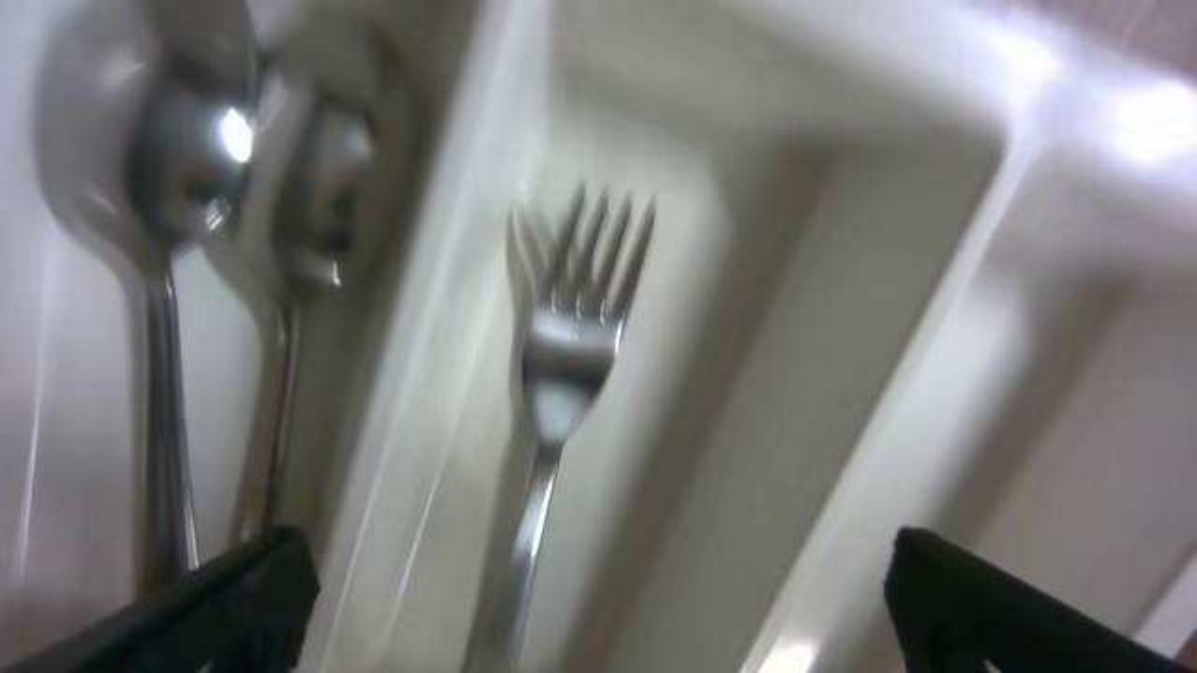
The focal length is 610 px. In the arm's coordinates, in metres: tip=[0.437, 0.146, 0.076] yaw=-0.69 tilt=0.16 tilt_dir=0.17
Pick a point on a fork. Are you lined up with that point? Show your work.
Fork: pixel (584, 301)
Spot straight below the gripper: (565, 374)
Gap right in the image ≈ 0.005 m
Gap up in the image ≈ 0.020 m
Image right, in the arm's axes = (cos(yaw), sin(yaw)) = (cos(-0.69), sin(-0.69)) = (0.771, -0.637)
Image up, in the arm's axes = (-sin(yaw), cos(yaw)) = (0.637, 0.771)
Move = gap right × image right + gap up × image up = 0.005 × (0.771, -0.637) + 0.020 × (0.637, 0.771) = (0.017, 0.012) m
Goal = tip + move = (0.437, 0.146) + (0.017, 0.012) = (0.454, 0.158) m
Distance to move = √(0.017² + 0.012²) = 0.021 m
Lined up (within 0.02 m)? 0.021 ≥ 0.02, so no
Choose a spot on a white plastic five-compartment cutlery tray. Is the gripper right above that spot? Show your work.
White plastic five-compartment cutlery tray: pixel (904, 357)
Spot straight below the gripper: (565, 374)
Gap right in the image ≈ 0.071 m
Gap up in the image ≈ 0.018 m
Image right, in the arm's axes = (cos(yaw), sin(yaw)) = (cos(-0.69), sin(-0.69)) = (0.771, -0.637)
Image up, in the arm's axes = (-sin(yaw), cos(yaw)) = (0.637, 0.771)
Move = gap right × image right + gap up × image up = 0.071 × (0.771, -0.637) + 0.018 × (0.637, 0.771) = (0.066, -0.031) m
Goal = tip + move = (0.437, 0.146) + (0.066, -0.031) = (0.503, 0.115) m
Distance to move = √(0.066² + (-0.031)²) = 0.073 m
Lined up (within 0.02 m)? 0.073 ≥ 0.02, so no
